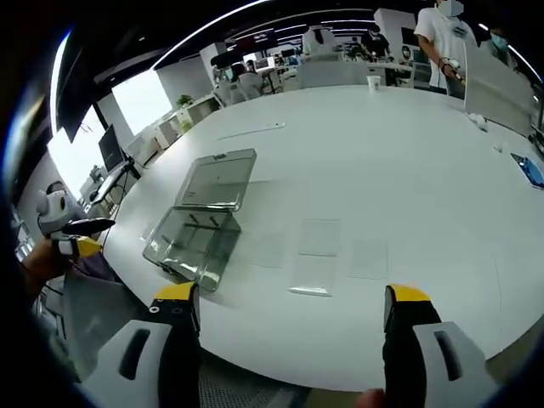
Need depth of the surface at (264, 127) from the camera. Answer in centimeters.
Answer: 57.2 cm.
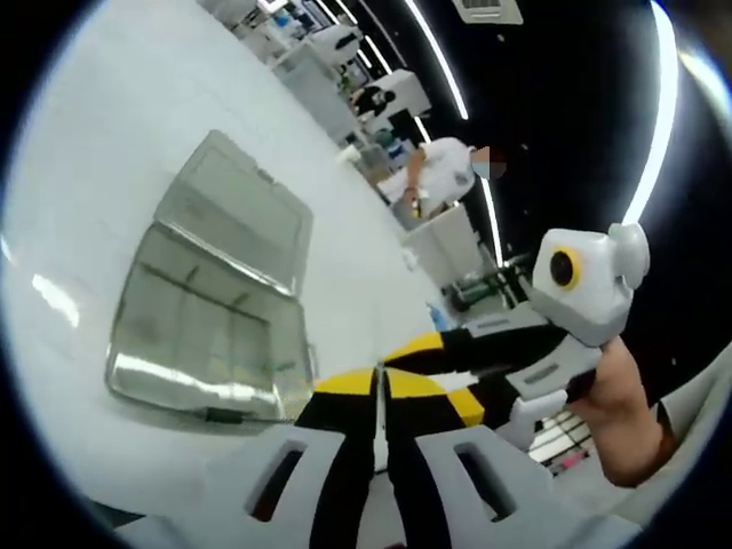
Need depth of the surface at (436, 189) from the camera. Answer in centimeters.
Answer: 149.7 cm.
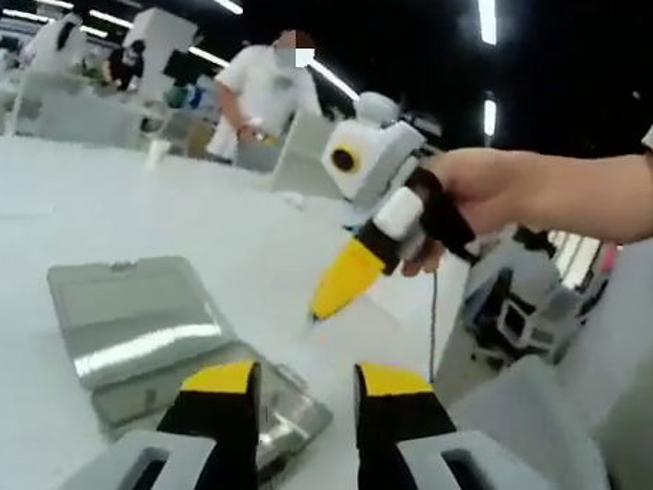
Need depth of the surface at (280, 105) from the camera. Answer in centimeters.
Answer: 146.7 cm.
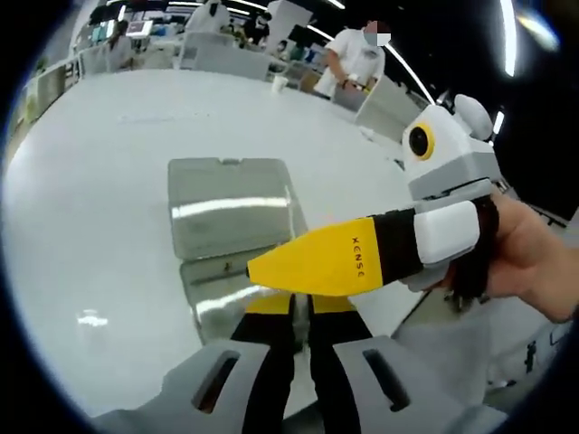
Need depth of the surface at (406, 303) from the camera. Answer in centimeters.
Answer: 29.8 cm.
